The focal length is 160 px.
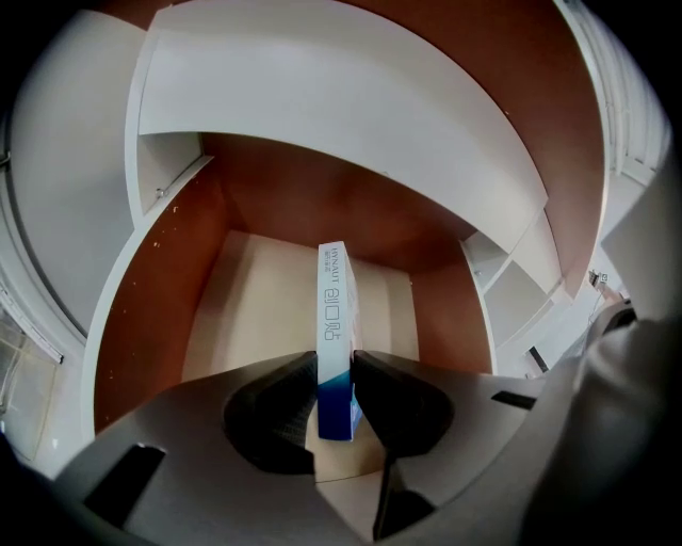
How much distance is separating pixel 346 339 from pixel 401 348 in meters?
0.129

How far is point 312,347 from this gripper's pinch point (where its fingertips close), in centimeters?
6.6

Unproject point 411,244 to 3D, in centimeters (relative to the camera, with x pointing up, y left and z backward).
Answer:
(3.8, -9.2, -19.3)

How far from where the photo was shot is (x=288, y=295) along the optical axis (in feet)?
0.574

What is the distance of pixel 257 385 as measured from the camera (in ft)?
0.184

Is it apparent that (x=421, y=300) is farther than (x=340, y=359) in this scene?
Yes

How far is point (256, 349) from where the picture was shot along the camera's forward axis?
0.464 feet

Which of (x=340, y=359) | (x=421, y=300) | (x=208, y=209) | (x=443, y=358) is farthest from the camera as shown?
(x=421, y=300)

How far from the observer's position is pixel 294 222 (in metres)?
0.172

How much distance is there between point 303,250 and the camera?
203 mm

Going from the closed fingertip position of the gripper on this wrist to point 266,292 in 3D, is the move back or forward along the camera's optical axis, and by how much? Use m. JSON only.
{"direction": "forward", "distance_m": 0.058}

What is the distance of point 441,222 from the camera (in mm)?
156

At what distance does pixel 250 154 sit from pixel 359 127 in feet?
0.792

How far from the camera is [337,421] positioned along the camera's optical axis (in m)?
0.081

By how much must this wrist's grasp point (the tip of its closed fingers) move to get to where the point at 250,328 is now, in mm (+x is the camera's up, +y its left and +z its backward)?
(-2, 97, -38)

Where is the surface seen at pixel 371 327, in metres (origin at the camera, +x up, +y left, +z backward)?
(-0.066, -0.040, -0.191)

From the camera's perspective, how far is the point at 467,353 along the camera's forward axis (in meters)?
0.134

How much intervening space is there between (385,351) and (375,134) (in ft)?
1.160

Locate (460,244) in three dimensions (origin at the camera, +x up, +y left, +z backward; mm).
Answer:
(36, -149, -169)

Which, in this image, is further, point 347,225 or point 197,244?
point 347,225

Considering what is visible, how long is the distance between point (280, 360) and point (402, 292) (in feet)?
0.628

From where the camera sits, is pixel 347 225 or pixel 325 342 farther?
pixel 347 225

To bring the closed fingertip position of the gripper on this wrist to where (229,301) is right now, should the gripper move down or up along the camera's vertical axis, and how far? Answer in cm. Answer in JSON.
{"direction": "up", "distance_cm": 2.5}

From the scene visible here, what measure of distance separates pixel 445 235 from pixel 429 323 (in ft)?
0.376

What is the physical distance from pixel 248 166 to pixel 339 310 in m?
0.140

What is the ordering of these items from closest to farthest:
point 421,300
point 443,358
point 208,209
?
point 208,209 < point 443,358 < point 421,300

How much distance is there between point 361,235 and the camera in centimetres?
18.5
